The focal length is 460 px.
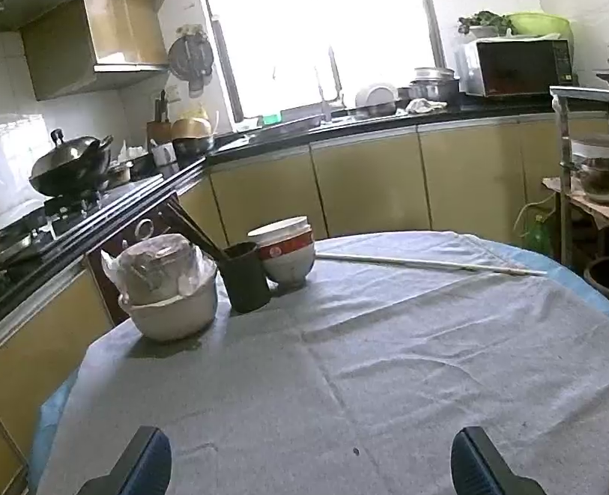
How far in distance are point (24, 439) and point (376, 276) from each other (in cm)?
69.5

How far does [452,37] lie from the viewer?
81.99 inches

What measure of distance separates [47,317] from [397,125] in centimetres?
141.1

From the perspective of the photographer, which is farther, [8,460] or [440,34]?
[440,34]

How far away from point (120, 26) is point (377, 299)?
1734 mm

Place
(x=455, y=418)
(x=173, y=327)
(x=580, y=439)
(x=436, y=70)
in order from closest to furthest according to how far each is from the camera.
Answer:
(x=580, y=439), (x=455, y=418), (x=173, y=327), (x=436, y=70)

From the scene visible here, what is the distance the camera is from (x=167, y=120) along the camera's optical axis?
87.03 inches

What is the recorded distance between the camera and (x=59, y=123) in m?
1.75

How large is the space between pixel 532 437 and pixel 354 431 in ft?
0.61

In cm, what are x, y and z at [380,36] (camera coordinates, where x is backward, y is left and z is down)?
(-217.4, -37.9, -109.7)

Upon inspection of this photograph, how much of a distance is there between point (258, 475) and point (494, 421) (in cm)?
25.1

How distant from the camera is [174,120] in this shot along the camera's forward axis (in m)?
2.28

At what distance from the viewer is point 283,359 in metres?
0.62

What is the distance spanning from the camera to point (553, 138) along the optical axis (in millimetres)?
1647

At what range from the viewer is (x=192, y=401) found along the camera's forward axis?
0.57 metres

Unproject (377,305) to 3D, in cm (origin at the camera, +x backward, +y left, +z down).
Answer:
(-70.9, -11.4, 9.0)

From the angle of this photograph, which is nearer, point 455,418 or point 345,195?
point 455,418

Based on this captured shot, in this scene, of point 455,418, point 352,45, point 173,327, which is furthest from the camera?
point 352,45

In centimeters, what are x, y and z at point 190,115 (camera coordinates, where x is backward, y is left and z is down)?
(-226.3, 58.0, -69.0)

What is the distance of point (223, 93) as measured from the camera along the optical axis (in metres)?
2.29

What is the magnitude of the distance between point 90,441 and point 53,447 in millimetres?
61

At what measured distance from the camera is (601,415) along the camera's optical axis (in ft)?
1.22

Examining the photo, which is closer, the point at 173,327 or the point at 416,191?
the point at 173,327
